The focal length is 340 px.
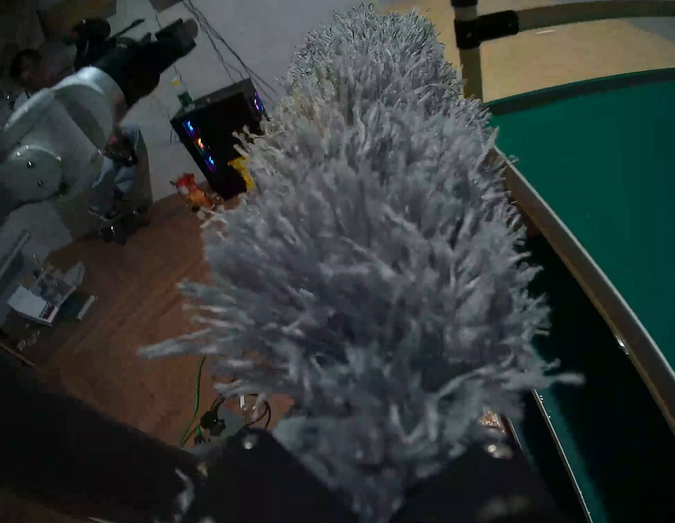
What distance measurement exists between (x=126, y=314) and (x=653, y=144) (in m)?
2.178

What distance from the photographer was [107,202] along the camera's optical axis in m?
2.422

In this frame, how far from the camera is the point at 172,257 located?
2.050 meters

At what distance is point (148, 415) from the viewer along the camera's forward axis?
1.309 m

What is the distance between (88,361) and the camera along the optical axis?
1.677 m

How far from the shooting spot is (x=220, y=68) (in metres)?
2.078

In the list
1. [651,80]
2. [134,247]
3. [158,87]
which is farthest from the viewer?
[134,247]

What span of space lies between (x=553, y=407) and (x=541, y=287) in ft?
0.724

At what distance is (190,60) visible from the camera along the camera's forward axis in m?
2.022

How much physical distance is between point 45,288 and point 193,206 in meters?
1.158

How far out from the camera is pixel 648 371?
7.42 inches

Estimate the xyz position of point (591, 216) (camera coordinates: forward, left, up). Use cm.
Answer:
(27.1, -22.7, 4.3)

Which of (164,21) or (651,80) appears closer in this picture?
(651,80)

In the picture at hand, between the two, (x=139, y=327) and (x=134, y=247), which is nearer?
(x=139, y=327)

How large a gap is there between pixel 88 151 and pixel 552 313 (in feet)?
2.220

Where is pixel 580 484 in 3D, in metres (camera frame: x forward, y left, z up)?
(0.354, -0.313, -0.290)

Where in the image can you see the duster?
(367,251)

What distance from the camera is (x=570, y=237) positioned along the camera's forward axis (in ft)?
0.869
